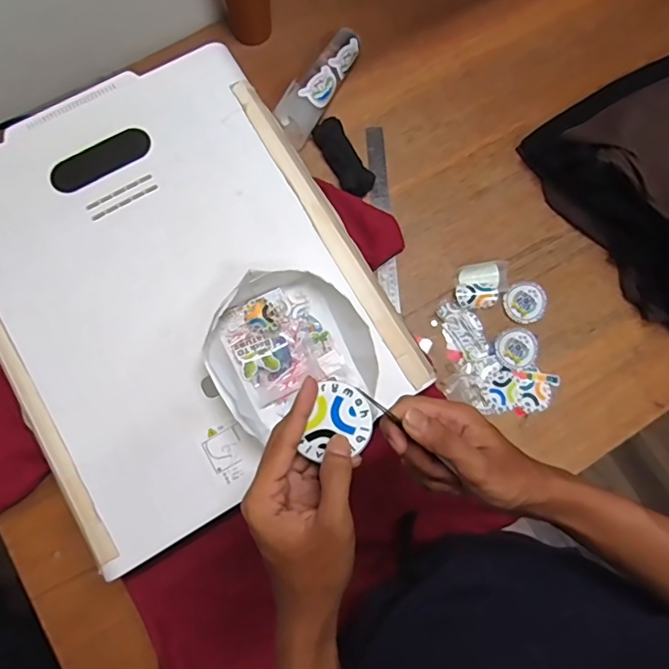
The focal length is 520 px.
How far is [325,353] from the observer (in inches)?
22.27

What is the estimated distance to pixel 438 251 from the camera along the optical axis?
0.781 metres

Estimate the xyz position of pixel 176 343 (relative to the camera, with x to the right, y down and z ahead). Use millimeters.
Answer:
(-176, 9, 582)

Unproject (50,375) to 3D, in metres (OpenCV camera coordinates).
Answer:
(-0.308, 0.045, 0.567)

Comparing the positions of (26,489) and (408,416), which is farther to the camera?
(26,489)

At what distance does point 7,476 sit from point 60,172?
16.00 inches

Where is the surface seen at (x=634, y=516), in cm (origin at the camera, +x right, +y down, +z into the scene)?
(22.3, 13.5, 38.7)

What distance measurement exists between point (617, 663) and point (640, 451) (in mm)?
1356

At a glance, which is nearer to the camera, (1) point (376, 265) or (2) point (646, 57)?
(1) point (376, 265)

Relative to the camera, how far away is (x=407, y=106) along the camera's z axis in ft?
2.743

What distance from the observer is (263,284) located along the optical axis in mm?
552

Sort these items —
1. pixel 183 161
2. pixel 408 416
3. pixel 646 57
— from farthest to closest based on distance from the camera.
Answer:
pixel 646 57 → pixel 183 161 → pixel 408 416

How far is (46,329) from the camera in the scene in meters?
0.578

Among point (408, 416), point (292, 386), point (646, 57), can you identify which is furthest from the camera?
point (646, 57)

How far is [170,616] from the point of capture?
0.612 metres

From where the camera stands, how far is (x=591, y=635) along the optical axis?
31.7 centimetres

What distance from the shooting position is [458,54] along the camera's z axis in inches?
33.89

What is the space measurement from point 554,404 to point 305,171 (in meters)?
0.466

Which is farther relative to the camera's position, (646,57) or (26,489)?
(646,57)

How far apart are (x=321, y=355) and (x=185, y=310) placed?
0.532 feet

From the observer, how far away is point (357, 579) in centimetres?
64.9

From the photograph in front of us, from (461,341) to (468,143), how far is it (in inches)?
12.76

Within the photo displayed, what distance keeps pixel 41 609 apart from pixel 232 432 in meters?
0.372
